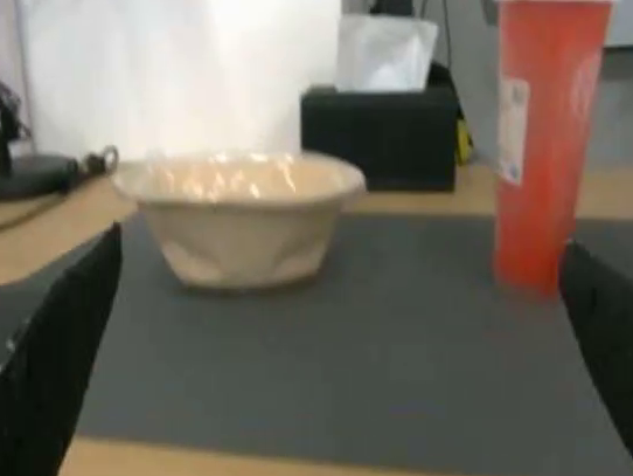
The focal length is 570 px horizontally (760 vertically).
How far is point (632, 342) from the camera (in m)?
0.100
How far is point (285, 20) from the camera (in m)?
0.864
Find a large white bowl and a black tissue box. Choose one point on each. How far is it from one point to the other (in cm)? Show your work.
Large white bowl: pixel (235, 220), depth ≈ 43.5 cm
Black tissue box: pixel (398, 138), depth ≈ 71.7 cm
Offset in the image plane ≈ 20.3 cm
Depth offset = 71.7 - 43.5 = 28.2 cm
Straight-line distance = √(offset in the image plane² + depth offset²) = √(20.3² + 28.2²) = 34.7 cm
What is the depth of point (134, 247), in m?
0.581
